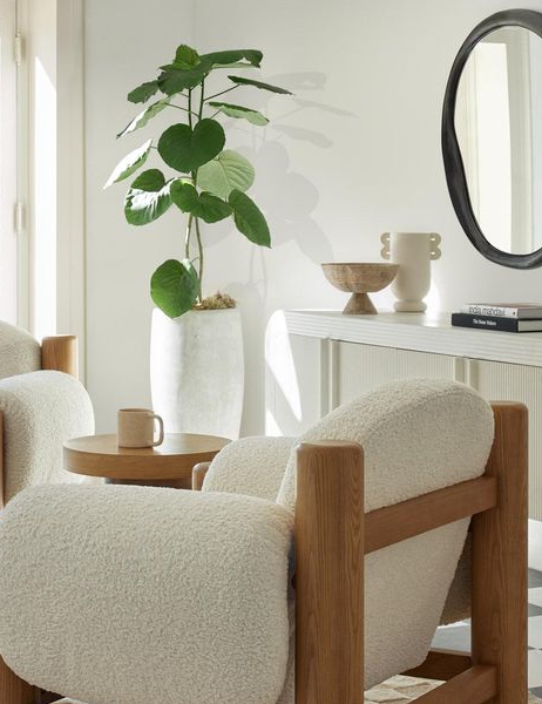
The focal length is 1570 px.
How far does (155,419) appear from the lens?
14.6ft

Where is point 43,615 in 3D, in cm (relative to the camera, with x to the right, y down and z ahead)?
(-36, 42, 251)

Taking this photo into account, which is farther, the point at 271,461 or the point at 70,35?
the point at 70,35

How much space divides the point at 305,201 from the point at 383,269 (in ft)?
3.36

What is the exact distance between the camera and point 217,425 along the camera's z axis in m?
6.10

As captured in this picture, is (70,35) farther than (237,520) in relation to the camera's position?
Yes

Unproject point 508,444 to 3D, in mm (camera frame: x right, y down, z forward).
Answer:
(441, 171, 2943)

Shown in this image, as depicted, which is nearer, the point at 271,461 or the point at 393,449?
the point at 393,449

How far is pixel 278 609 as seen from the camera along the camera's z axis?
236 cm

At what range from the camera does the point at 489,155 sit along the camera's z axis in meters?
4.88

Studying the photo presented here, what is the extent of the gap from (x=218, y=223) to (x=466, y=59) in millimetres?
1712

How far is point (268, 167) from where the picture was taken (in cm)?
625

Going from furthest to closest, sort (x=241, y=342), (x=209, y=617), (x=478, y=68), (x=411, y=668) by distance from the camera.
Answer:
(x=241, y=342) → (x=478, y=68) → (x=411, y=668) → (x=209, y=617)

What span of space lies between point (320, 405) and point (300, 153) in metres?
1.30

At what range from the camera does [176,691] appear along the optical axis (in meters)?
2.43

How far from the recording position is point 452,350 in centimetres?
427

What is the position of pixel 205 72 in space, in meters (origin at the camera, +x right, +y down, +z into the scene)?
(-0.24, -1.04, 5.85)

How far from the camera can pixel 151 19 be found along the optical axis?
21.9 ft

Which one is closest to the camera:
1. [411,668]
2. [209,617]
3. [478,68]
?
[209,617]

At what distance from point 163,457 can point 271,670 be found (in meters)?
1.90

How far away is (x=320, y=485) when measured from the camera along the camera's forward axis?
7.78 ft

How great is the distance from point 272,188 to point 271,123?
26cm

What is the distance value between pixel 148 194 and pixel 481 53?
1.67m
